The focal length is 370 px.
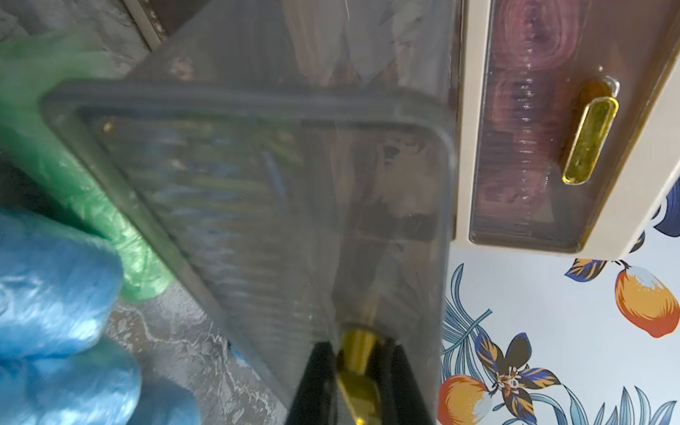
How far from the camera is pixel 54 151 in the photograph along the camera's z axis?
12.1 cm

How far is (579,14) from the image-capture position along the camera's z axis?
0.116 m

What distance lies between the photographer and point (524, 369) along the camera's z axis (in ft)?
1.858

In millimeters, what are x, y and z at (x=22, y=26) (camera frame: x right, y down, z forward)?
(-114, -63, 131)

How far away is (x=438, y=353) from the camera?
3.63 inches

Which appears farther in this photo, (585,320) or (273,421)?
(585,320)

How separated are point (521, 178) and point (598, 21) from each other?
8.3 cm

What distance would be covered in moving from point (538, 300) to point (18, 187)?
606 mm

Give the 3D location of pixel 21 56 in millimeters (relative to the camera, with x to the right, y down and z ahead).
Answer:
(-92, -43, 106)

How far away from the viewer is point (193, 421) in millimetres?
202

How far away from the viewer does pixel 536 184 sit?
0.609 ft

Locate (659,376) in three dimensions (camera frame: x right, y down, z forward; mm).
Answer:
(440, 207, 512)

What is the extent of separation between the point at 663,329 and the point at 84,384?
2.164 ft

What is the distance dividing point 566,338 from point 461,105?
52.8cm

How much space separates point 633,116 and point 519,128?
44 mm

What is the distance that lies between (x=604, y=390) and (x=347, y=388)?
606 millimetres

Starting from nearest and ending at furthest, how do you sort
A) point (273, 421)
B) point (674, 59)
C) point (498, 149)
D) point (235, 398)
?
point (674, 59)
point (498, 149)
point (235, 398)
point (273, 421)

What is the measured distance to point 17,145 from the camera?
0.117 m

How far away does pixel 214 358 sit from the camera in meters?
0.273

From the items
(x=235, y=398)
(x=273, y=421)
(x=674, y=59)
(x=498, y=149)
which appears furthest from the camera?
(x=273, y=421)

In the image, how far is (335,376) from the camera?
0.291ft

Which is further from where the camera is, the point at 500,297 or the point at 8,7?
the point at 500,297

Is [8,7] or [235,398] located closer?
[8,7]
